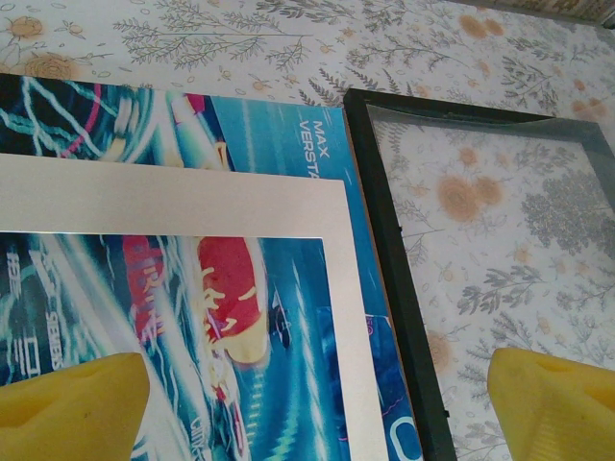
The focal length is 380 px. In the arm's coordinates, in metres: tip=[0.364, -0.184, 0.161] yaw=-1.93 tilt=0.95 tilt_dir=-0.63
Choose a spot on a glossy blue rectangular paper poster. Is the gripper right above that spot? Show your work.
Glossy blue rectangular paper poster: at (278, 130)
Going straight down, the gripper lands at: (231, 393)
Gap right in the image ≈ 0.020 m
Gap up in the image ≈ 0.192 m
Image right, in the arm's axes = (cos(yaw), sin(yaw)) = (cos(-1.93), sin(-1.93)) = (-0.352, -0.936)
Image up, in the arm's axes = (-sin(yaw), cos(yaw)) = (0.936, -0.352)
Move = gap right · image right + gap up · image up = 0.020 · (-0.352, -0.936) + 0.192 · (0.936, -0.352) = (0.173, -0.086) m
New position = tip + move = (0.364, -0.184) + (0.173, -0.086) = (0.537, -0.270) m
Length of the move = √(0.173² + (-0.086)²) = 0.193 m
Lined up (within 0.02 m)? 0.193 ≥ 0.02, so no
